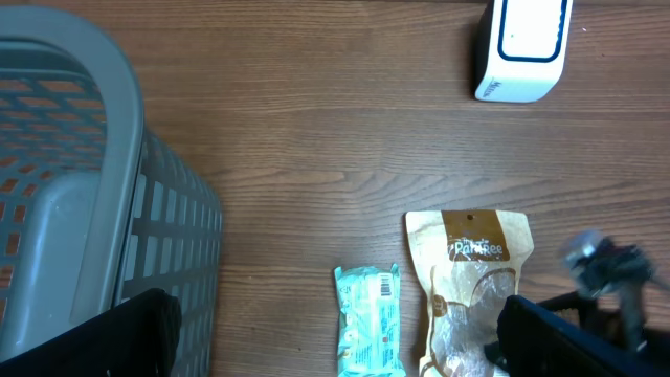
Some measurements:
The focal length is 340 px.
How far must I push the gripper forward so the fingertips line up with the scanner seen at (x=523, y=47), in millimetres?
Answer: 356 millimetres
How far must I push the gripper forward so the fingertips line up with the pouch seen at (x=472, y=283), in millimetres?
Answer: 225 millimetres
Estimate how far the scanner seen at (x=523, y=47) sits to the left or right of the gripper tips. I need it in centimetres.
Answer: right 21.8 centimetres
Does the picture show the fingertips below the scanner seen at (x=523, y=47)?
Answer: yes
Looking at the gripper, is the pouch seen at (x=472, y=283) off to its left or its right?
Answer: right
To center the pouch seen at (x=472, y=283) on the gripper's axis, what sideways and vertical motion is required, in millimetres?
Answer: right 153 millimetres; down 189 millimetres
